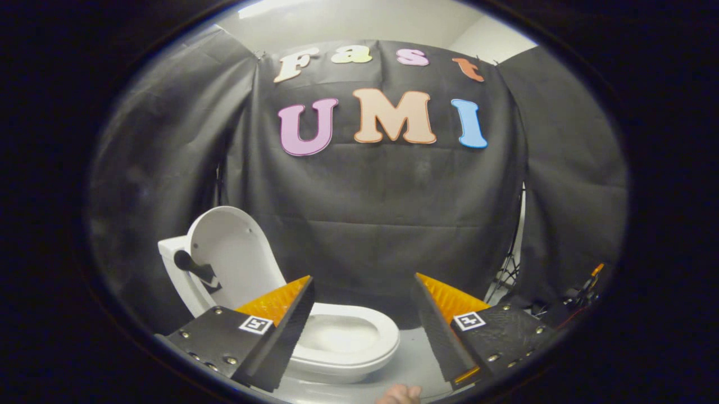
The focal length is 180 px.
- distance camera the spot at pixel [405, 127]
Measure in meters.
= 0.721
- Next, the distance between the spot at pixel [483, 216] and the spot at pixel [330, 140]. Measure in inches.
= 31.7
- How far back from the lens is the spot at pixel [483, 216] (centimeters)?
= 71.7
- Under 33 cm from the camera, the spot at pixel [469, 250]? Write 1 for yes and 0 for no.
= 0
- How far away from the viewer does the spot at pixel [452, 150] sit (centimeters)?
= 71.7
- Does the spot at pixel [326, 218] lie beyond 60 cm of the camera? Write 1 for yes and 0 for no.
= 1
